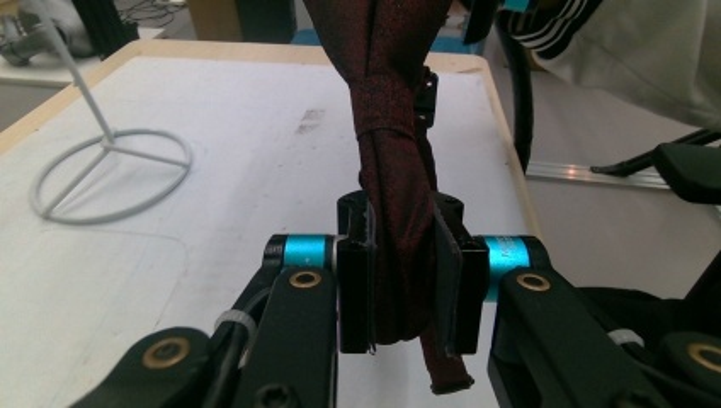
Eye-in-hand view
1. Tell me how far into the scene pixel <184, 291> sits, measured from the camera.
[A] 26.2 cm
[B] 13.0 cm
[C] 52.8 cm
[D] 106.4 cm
[A]
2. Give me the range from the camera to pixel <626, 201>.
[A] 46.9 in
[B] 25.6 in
[A]
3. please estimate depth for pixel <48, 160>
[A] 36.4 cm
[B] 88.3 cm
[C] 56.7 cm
[A]
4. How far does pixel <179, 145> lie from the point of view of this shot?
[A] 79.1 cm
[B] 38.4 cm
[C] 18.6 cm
[B]
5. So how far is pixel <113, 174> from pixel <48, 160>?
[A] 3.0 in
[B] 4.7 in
[A]
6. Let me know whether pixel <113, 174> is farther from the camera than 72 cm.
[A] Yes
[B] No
[B]
